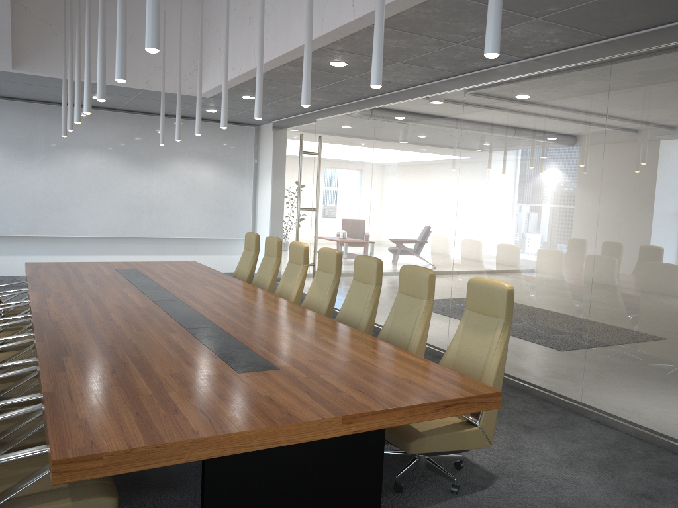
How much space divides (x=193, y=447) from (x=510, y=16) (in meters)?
4.15

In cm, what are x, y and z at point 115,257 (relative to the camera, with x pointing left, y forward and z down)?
(456, 1199, 7)

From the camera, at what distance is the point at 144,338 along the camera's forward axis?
413 centimetres

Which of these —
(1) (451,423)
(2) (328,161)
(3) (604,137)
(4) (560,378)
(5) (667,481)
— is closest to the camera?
(1) (451,423)

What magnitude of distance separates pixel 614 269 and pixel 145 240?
9.52 meters

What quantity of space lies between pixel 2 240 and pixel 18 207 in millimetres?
719

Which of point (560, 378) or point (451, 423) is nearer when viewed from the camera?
point (451, 423)

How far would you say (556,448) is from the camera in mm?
4799

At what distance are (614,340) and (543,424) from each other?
989 millimetres

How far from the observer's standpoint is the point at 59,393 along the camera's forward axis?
2940 millimetres

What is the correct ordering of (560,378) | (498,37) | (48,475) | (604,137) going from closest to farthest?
(498,37), (48,475), (604,137), (560,378)

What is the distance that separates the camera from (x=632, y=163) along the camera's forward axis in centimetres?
514

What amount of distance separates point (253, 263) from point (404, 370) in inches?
195

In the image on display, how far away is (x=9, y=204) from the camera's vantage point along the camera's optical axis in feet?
35.4

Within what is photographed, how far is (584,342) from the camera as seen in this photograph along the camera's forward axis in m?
5.58

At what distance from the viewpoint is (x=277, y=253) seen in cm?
763

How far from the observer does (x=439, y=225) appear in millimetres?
7475

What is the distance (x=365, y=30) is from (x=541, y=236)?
2700mm

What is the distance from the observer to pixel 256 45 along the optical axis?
281 inches

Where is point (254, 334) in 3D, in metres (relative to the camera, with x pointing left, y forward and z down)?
(0.63, 4.41, 0.60)

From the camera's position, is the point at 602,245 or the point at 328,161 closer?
the point at 602,245

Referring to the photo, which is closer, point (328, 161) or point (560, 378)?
point (560, 378)

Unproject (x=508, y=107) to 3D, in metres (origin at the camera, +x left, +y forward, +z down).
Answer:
(-1.86, 6.44, -1.61)
